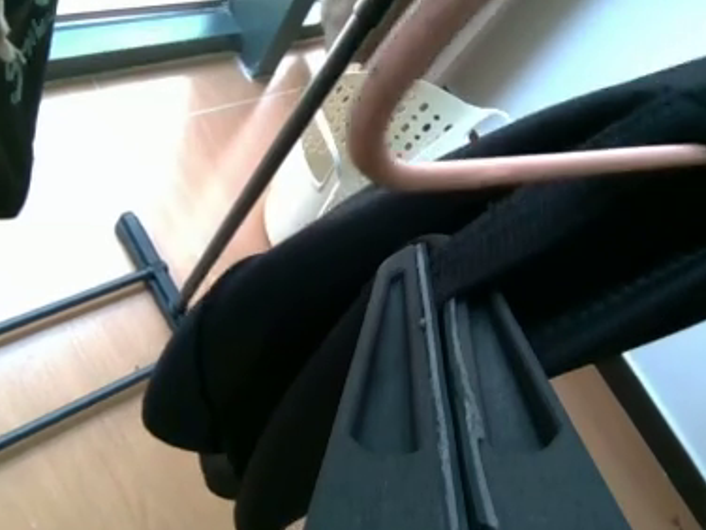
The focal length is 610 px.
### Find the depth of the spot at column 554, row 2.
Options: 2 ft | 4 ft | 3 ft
4 ft

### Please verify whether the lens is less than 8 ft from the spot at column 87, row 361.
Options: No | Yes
Yes

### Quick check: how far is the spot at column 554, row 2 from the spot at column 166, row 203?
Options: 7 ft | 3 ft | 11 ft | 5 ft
3 ft

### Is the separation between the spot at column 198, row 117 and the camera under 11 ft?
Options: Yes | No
Yes

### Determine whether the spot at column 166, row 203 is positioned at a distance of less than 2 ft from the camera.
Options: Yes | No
No

